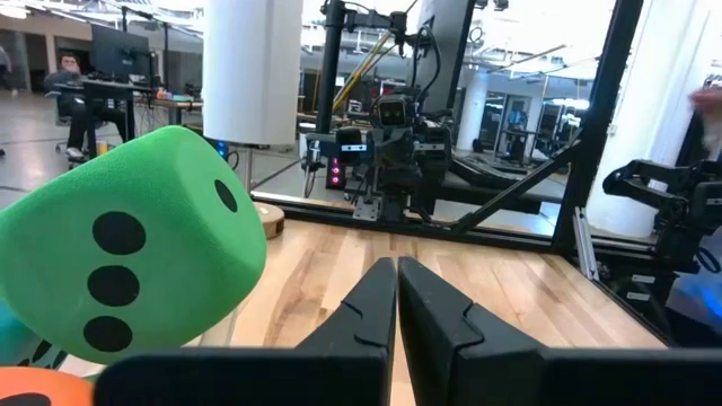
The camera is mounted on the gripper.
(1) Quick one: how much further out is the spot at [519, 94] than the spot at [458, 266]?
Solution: 3.72 metres
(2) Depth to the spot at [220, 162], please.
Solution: 0.19 metres
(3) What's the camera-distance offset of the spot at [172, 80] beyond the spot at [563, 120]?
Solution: 0.64 metres
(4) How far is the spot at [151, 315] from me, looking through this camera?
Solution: 0.14 metres
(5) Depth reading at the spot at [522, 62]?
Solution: 4.27 metres
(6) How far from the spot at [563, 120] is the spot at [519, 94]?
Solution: 0.59 metres
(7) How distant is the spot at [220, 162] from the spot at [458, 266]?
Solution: 0.53 metres
